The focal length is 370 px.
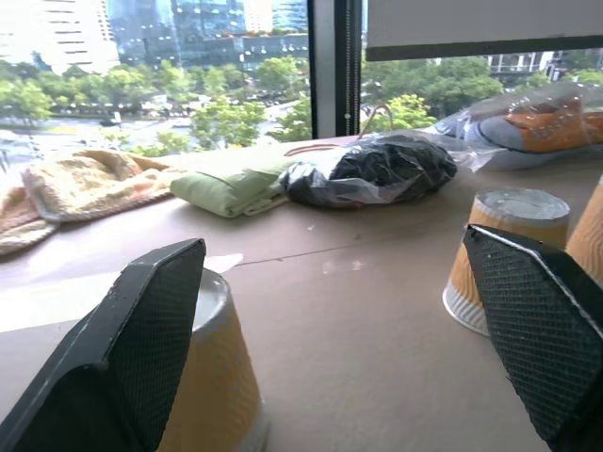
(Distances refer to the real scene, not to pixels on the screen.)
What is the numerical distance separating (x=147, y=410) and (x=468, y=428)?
181mm

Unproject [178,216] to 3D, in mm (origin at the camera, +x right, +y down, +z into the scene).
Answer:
(-142, -13, 426)

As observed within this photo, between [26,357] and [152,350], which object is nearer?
[152,350]

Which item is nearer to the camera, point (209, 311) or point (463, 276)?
point (209, 311)

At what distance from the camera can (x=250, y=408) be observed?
0.178 metres

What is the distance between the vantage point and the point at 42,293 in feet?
0.984

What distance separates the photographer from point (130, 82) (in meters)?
0.932

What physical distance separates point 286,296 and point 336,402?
10.0 cm

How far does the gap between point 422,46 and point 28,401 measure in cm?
91.3

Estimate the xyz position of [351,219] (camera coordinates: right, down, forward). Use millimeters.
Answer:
(54, -9, 405)

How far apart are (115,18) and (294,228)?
2.684 feet

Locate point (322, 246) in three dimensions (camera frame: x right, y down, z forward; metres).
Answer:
(0.019, 0.018, 0.357)

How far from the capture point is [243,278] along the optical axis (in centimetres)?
31.1

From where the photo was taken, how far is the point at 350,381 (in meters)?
0.217

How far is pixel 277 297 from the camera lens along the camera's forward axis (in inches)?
11.33

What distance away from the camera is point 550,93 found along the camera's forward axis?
54.9 cm

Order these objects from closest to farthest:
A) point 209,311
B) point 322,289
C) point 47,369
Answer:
point 47,369 < point 209,311 < point 322,289

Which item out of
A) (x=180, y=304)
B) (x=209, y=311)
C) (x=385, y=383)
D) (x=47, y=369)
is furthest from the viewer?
(x=385, y=383)

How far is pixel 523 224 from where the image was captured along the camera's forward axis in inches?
8.48

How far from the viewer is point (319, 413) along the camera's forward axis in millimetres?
199

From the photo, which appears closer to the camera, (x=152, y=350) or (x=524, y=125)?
(x=152, y=350)

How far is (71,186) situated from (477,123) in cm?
53.1

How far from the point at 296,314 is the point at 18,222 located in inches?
12.98
